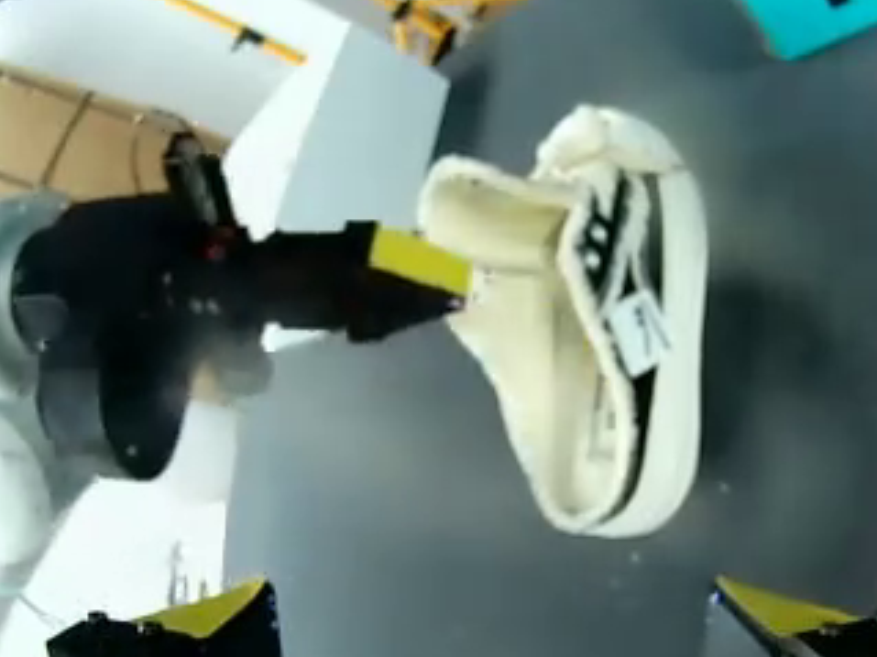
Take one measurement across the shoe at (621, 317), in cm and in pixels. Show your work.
Physical size: about 12.5 cm
Opposite edges: (479, 359), (706, 293)
Size in pixels = sqrt((706 - 479)^2 + (359 - 293)^2) = 236 px
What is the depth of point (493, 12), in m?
1.98
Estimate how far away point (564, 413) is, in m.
0.31
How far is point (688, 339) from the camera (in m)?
0.28
